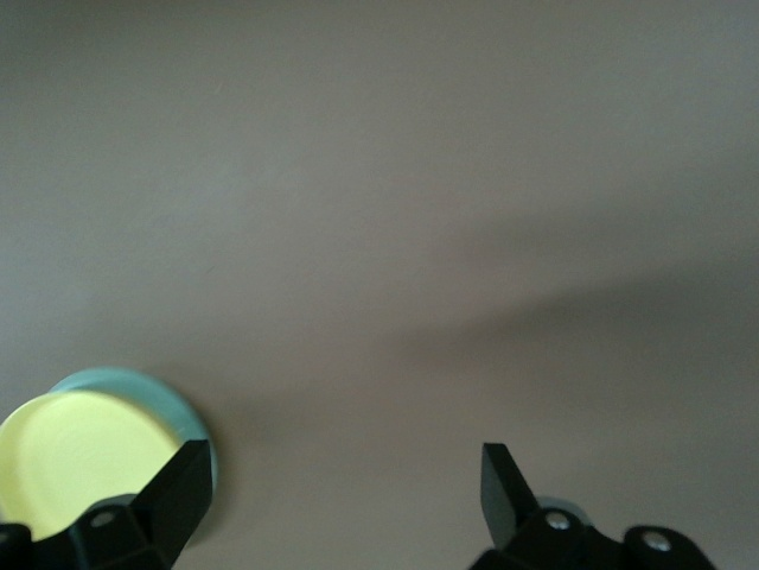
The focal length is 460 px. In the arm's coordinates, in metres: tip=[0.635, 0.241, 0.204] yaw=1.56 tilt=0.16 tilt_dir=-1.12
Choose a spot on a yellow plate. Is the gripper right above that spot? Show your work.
Yellow plate: at (77, 448)
Spot straight below the gripper: (404, 312)
Error right in the picture ≈ -0.301 m
Error up in the picture ≈ -0.133 m
Picture right, in the arm's axes = (cos(yaw), sin(yaw)) = (cos(1.56), sin(1.56)) = (0.011, 1.000)
Picture up, in the arm's axes = (-sin(yaw), cos(yaw)) = (-1.000, 0.011)
Move = error right × picture right + error up × picture up = -0.301 × (0.011, 1.000) + (-0.133) × (-1.000, 0.011) = (0.130, -0.302) m
New position = tip + move = (0.635, 0.241) + (0.130, -0.302) = (0.765, -0.061) m
Distance to move = √(0.130² + (-0.302)²) = 0.329 m
Lined up (within 0.02 m)? 0.329 ≥ 0.02, so no
